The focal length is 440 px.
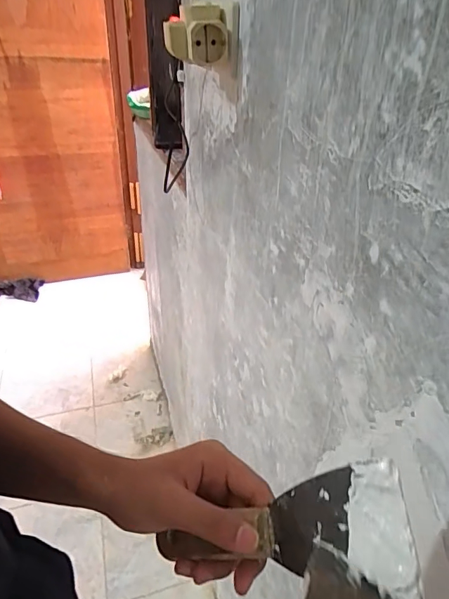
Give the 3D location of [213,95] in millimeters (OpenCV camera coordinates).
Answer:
(-16, -300, 637)

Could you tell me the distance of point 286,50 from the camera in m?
0.398

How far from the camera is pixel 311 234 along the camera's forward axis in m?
0.402

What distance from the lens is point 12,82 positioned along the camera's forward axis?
2.117 m

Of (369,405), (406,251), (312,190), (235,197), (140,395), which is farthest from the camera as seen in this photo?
(140,395)

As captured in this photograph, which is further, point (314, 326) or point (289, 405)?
point (289, 405)

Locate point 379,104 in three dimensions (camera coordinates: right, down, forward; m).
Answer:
(0.102, -0.128, 0.284)

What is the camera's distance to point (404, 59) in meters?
0.256

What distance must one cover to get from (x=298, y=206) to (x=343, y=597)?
313 millimetres

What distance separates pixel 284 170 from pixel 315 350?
7.22 inches

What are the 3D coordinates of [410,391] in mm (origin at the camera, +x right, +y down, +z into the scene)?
(127, 63, 299)

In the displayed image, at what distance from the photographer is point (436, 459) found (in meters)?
0.283

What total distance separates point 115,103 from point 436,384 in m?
2.446

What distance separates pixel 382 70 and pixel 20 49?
7.606ft

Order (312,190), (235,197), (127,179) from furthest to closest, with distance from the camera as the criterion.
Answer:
(127,179)
(235,197)
(312,190)

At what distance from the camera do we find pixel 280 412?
0.553 metres

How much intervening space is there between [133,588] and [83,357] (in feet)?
4.370

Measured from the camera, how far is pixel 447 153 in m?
0.235

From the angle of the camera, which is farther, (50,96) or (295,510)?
(50,96)

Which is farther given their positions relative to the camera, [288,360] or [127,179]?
[127,179]

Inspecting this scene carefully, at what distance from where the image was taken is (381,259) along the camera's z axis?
1.016 feet

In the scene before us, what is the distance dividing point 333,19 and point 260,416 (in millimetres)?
495

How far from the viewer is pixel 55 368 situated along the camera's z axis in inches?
95.02
